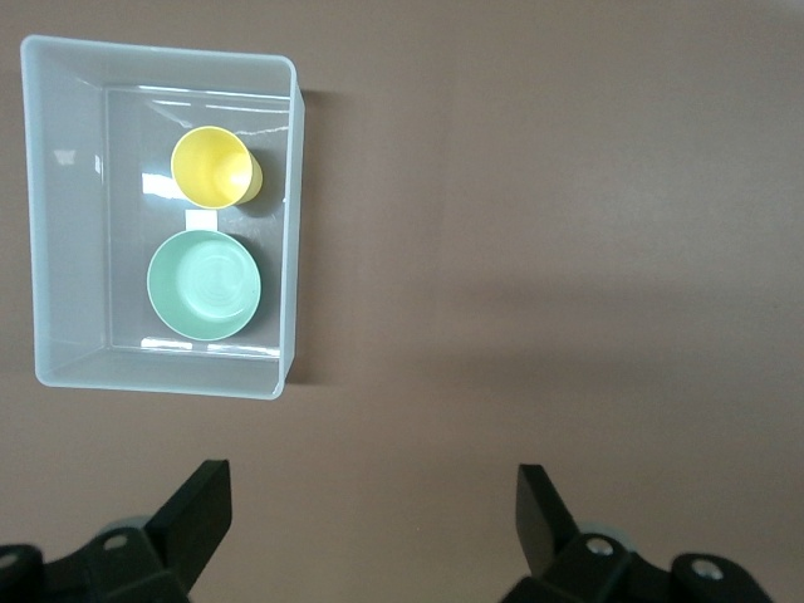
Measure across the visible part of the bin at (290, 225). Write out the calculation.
Physical size ≈ 32.3 cm
Opposite edges: (150, 390), (164, 48)
Size in the image = √((164 - 150)² + (390 - 48)²) = 342 px
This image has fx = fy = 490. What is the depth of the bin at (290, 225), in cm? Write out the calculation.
Distance from the camera = focal length × physical size / size in the image = 490 × 32.3 / 342 = 46.3 cm
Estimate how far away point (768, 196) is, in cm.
56.5
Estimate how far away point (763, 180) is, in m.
0.562
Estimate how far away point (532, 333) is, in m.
0.581
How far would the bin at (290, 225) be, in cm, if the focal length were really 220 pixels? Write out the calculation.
Distance from the camera = focal length × physical size / size in the image = 220 × 32.3 / 342 = 20.8 cm
